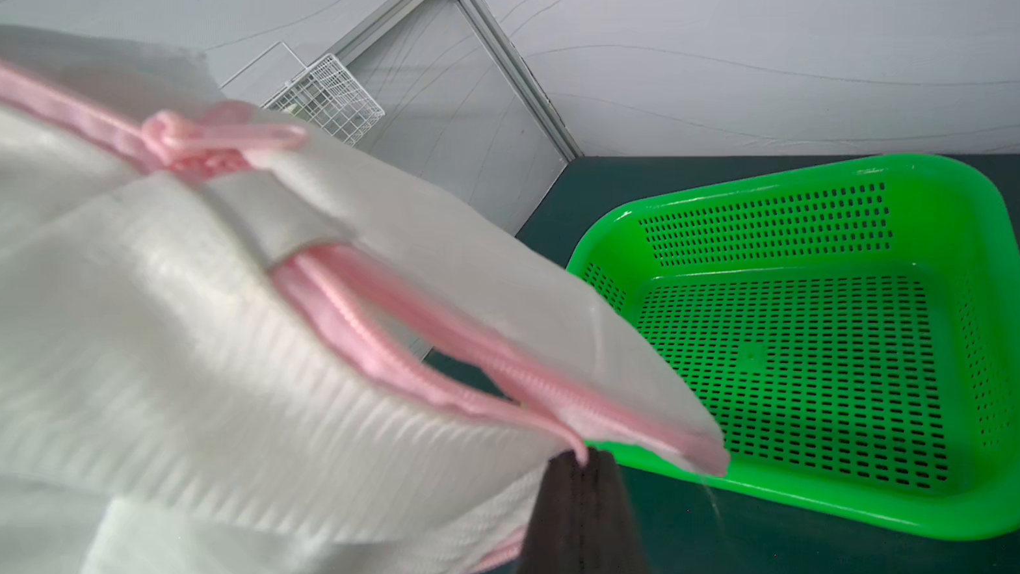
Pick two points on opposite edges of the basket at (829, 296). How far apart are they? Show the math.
Actual span ≈ 26.6 cm
Opposite edges: (783, 173), (853, 518)
Span in pixels = √((853 - 783)² + (518 - 173)²) = 352 px
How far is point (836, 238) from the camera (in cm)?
42.6
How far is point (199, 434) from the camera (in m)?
0.063
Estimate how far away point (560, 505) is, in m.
0.075
